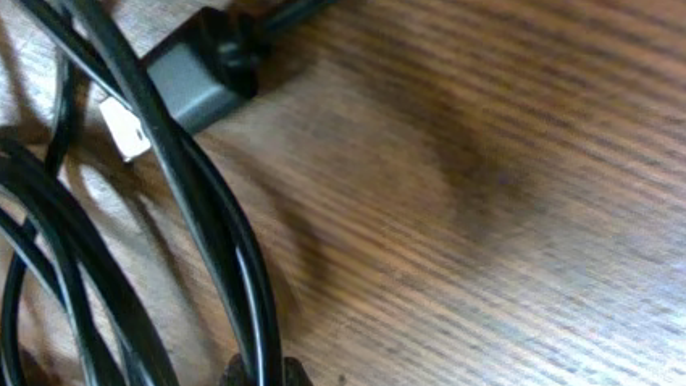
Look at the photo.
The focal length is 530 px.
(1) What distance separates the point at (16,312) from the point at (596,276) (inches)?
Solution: 4.9 in
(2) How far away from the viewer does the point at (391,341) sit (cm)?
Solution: 9.7 cm
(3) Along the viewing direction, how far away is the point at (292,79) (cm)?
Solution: 8.2 cm
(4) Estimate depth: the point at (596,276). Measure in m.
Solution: 0.081 m
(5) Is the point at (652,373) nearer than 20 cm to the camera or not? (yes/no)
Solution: yes
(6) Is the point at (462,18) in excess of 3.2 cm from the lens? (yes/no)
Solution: yes
